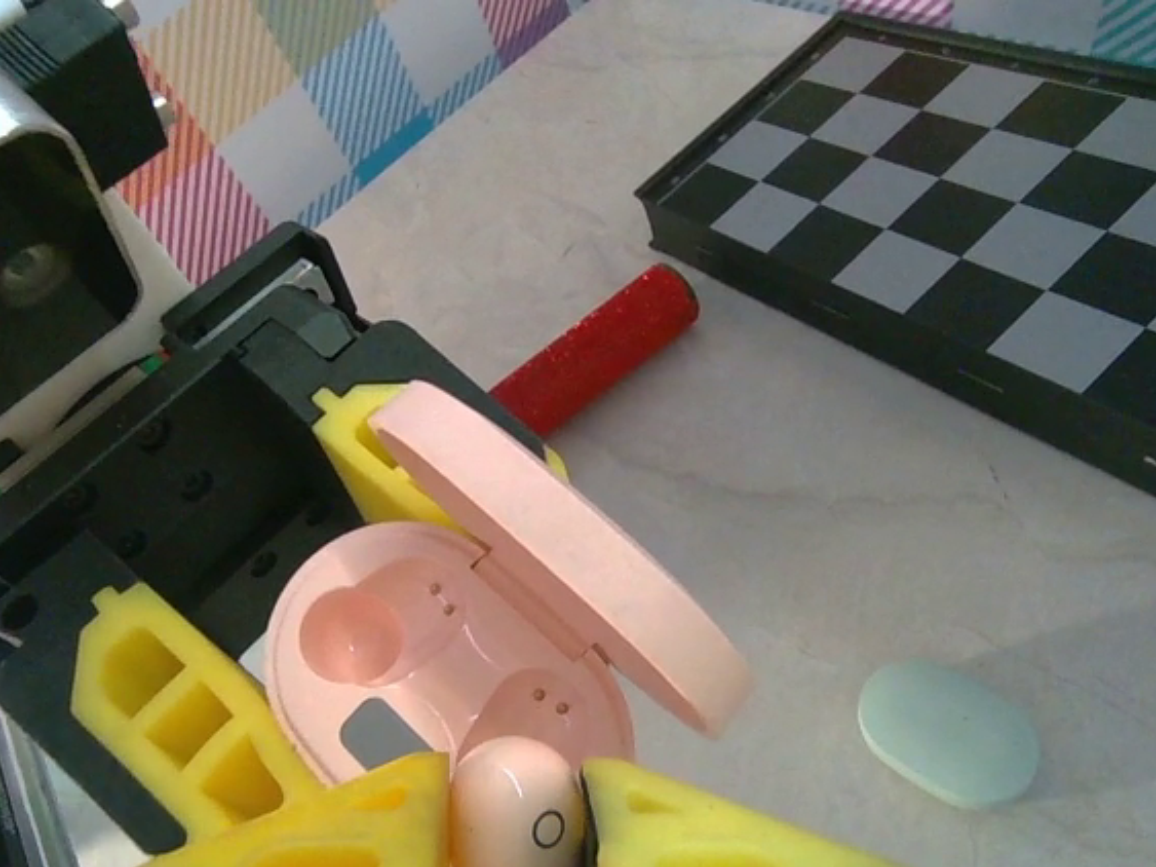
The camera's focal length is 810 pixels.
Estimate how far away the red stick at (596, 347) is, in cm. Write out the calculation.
Actual size: about 3.8 cm
Edge pixels: (578, 323), (620, 379)
Size in the image = sqrt((620 - 578)^2 + (379 - 323)^2) = 70 px
Distance = focal length * actual size / size in the image = 810 * 3.8 / 70 = 44.0 cm
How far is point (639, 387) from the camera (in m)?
0.448
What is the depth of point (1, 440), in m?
0.135
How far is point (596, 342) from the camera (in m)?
0.431
